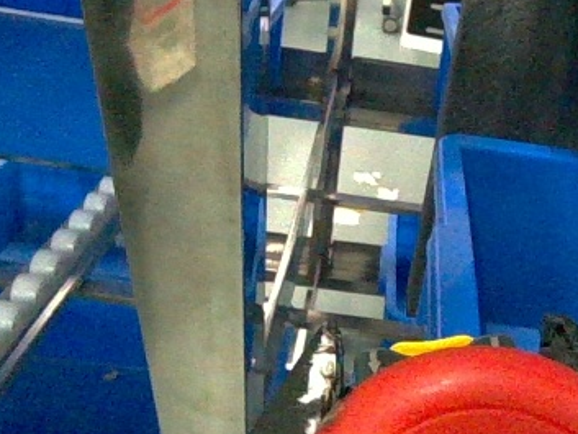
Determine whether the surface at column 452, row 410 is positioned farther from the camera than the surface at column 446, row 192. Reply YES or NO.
NO
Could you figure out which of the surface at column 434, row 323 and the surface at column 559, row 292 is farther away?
The surface at column 559, row 292
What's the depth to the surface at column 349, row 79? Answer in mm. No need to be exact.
961 mm
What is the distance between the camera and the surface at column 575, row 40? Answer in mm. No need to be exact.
413 mm
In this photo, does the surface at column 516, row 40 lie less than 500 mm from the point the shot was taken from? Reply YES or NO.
YES
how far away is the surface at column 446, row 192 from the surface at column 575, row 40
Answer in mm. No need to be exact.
137 mm
